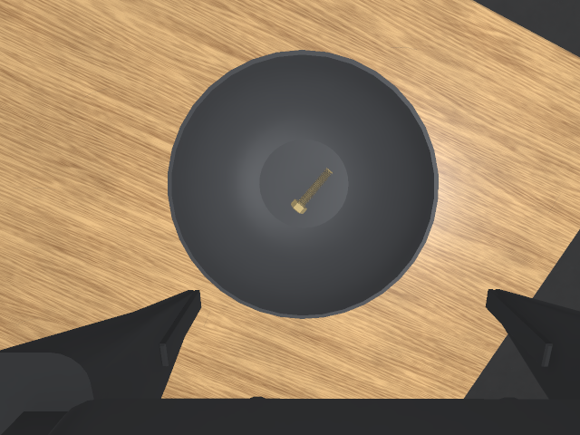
nearest to cam (the point at (414, 149)|the point at (448, 192)) = the point at (414, 149)
line length the bolt at (310, 192) to the bowl at (279, 158) = 4.1cm
sensor-to-bolt at (310, 192) distance = 30.4cm
camera depth of the point at (23, 16) = 29.8cm
line length the point at (448, 192) to the point at (140, 143) = 28.0cm
point-to-point distance the point at (23, 16)–the point at (72, 142) = 10.6cm
the point at (292, 168) to the point at (449, 236) dist = 16.0cm
depth of the point at (72, 142) = 32.0cm
